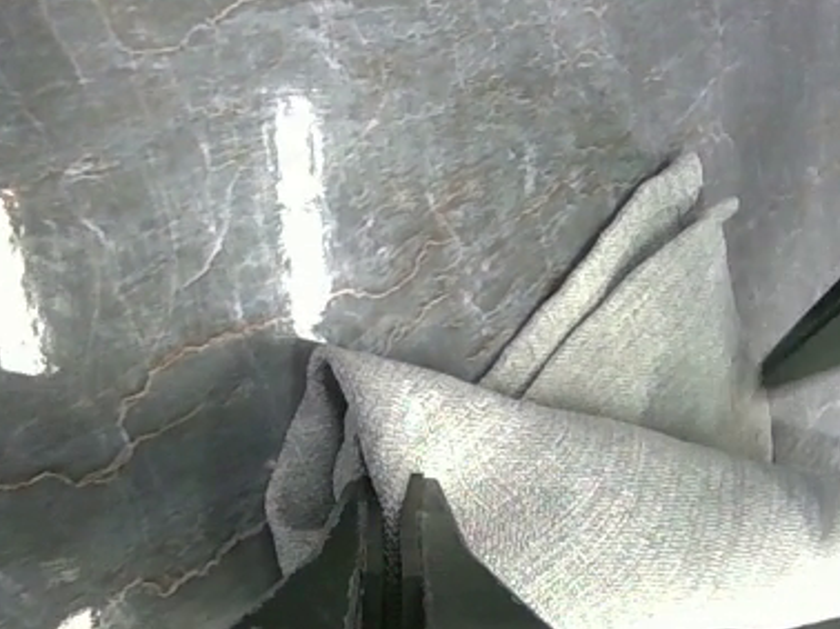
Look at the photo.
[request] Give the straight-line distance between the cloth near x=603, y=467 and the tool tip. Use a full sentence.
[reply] Measured at the fingertips, my distance to the cloth near x=603, y=467 is 0.06 m.
